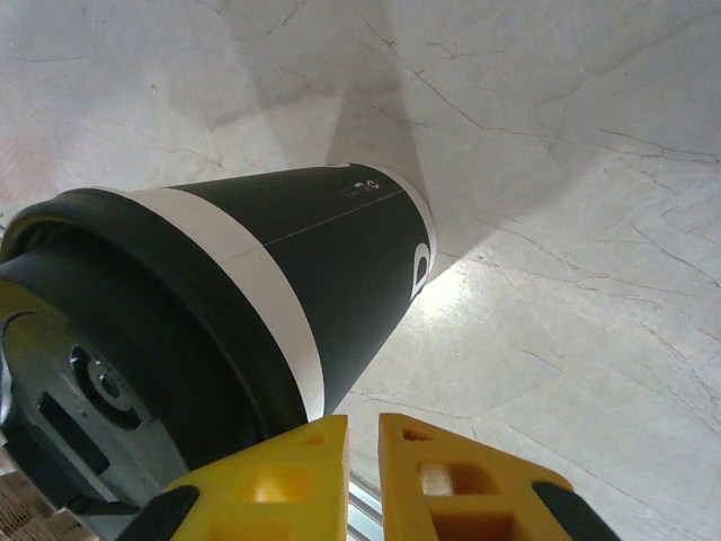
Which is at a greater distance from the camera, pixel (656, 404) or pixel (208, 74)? pixel (208, 74)
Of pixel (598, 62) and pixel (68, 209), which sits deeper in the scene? pixel (598, 62)
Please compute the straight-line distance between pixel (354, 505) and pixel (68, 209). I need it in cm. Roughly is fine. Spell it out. twenty-five centimetres
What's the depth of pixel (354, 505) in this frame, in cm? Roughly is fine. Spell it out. twenty-seven centimetres
